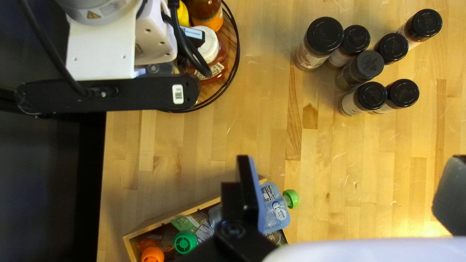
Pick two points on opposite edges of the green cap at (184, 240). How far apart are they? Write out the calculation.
True span ≈ 3.5 cm
Endpoints: (176, 249), (193, 233)
Span in the image = √((193 − 176)² + (249 − 233)²) = 23 px
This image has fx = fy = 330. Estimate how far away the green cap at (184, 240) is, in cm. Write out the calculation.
Distance = focal length × true span / span in the image = 330 × 3.5 / 23 = 50.2 cm
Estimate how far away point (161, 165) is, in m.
0.651
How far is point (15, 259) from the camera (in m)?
0.645
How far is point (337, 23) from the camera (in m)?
0.503
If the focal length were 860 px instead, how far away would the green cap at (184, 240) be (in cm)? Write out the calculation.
Distance = focal length × true span / span in the image = 860 × 3.5 / 23 = 130.9 cm
